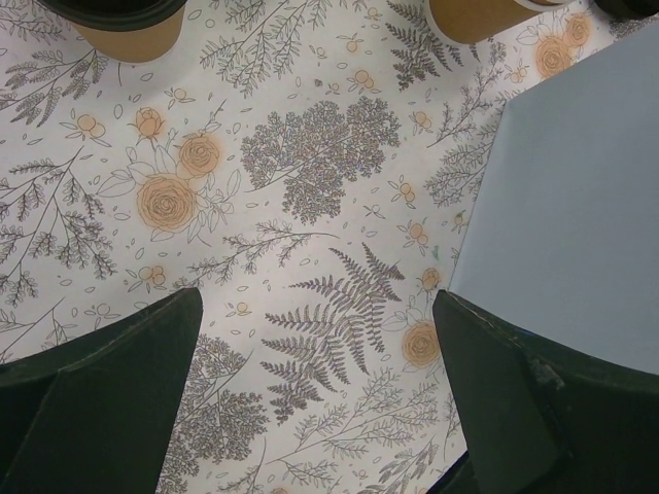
### depth of point (236, 324)
Answer in centimetres.
30.3 centimetres.

### depth of point (301, 448)
Answer in centimetres.
32.5 centimetres.

### depth of point (219, 436)
Answer in centimetres.
30.5 centimetres.

